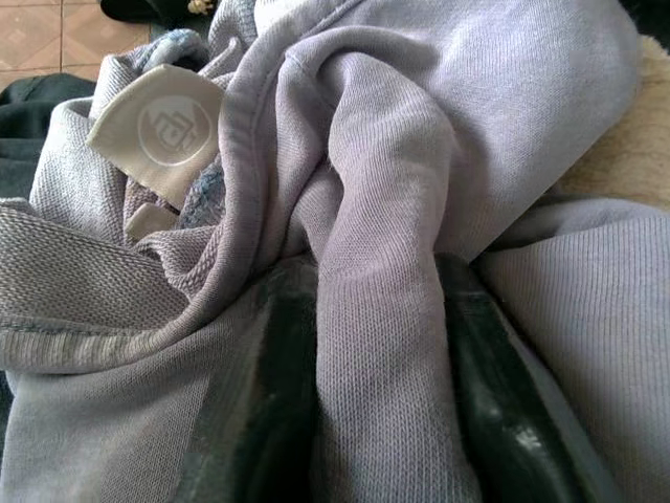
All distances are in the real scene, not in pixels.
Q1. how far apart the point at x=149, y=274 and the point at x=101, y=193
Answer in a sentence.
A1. Measured point to point, the point at x=149, y=274 and the point at x=101, y=193 are 1.0 in apart.

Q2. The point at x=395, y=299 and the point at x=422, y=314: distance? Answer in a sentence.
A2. The 3D distance between the point at x=395, y=299 and the point at x=422, y=314 comes to 0.2 in.

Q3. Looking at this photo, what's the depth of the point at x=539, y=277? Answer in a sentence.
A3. Looking through the camera, the point at x=539, y=277 is about 3.2 in away.

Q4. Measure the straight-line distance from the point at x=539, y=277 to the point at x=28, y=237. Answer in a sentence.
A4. The actual distance between the point at x=539, y=277 and the point at x=28, y=237 is close to 4.1 in.

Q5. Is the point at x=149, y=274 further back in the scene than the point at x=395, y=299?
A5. Yes.

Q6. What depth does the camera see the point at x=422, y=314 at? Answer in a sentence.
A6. Relative to the camera, the point at x=422, y=314 sits at a depth of 2.4 in.

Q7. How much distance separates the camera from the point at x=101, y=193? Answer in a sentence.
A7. Seen from the camera, the point at x=101, y=193 lies at a depth of 4.0 in.

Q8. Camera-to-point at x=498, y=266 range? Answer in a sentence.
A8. In this image, the depth of the point at x=498, y=266 is roughly 3.4 in.

